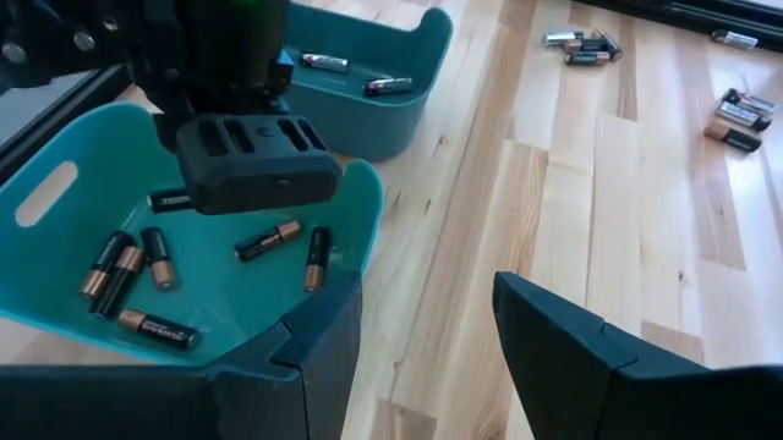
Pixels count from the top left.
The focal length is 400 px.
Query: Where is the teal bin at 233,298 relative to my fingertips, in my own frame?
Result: Head 12.4 cm to the left, 8.8 cm down and 14.5 cm forward.
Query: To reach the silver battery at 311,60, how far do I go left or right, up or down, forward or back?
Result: Head 9.7 cm to the left, 7.5 cm up and 34.1 cm forward.
